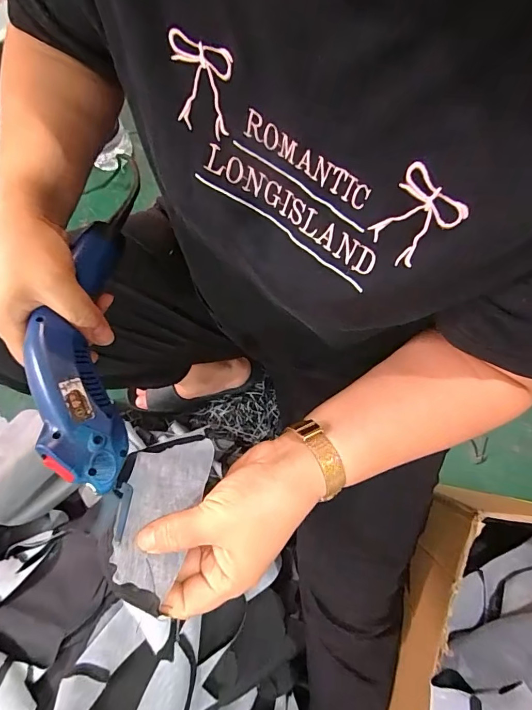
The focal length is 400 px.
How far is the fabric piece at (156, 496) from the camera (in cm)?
27.7
